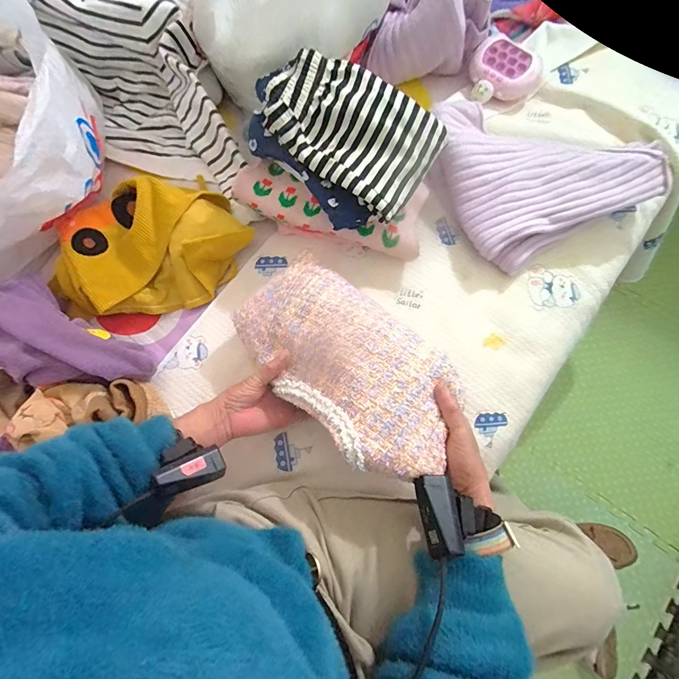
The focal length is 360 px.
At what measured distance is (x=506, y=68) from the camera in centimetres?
59.5

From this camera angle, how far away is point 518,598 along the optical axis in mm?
368

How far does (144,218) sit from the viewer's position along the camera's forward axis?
1.675ft

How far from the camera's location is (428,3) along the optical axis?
1.783 ft

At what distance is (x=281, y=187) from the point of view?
52.3 centimetres

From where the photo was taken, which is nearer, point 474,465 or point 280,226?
point 474,465

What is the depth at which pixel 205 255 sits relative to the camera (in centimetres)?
52.0

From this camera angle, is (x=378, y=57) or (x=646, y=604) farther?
(x=646, y=604)

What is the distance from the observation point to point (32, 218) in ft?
1.489

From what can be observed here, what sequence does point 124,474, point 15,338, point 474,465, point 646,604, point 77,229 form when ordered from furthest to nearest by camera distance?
point 646,604
point 77,229
point 15,338
point 474,465
point 124,474

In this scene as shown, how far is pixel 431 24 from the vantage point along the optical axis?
55.9 centimetres

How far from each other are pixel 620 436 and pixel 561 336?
0.619m

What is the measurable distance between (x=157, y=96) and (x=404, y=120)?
46.0cm

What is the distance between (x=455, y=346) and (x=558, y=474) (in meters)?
0.676

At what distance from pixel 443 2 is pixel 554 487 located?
41.61 inches

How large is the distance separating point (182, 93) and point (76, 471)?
0.571 meters

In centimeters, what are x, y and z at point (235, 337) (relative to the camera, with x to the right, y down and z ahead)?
(-15.5, -0.3, 53.9)

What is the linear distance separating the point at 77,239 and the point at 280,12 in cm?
40.3

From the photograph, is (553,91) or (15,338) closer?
(15,338)

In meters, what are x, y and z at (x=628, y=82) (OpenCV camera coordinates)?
(0.489, -0.434, 0.613)

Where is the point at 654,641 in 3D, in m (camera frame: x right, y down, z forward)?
(0.711, 0.683, 0.820)

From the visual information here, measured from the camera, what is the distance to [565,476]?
95.0 centimetres

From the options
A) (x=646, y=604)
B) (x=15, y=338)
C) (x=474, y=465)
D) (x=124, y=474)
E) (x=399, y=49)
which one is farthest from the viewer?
(x=646, y=604)
